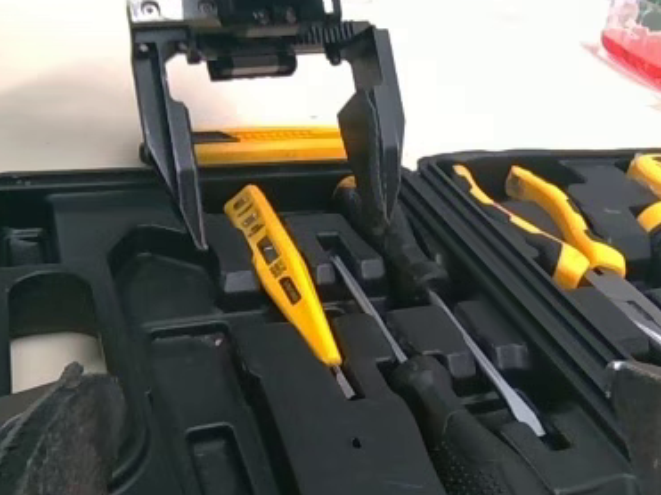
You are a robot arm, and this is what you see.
What distance is the spot at (275, 339) from the camera at (cm)? 22.7
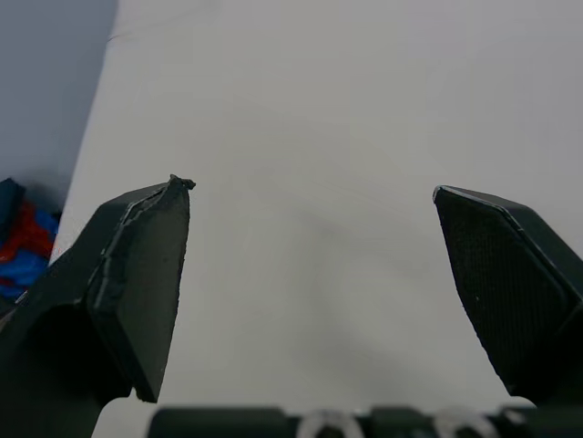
What distance is the spot at (70, 249) from the camera at (cm)? 6.1
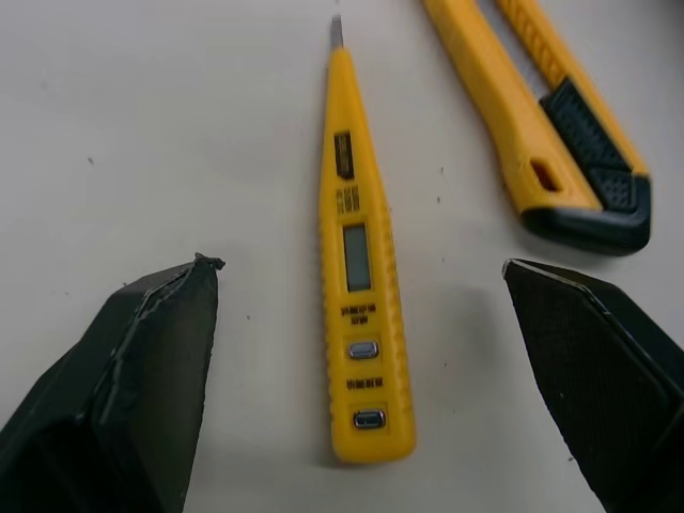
What distance is the spot at (398, 55) from the camera at (cm)? 12.8
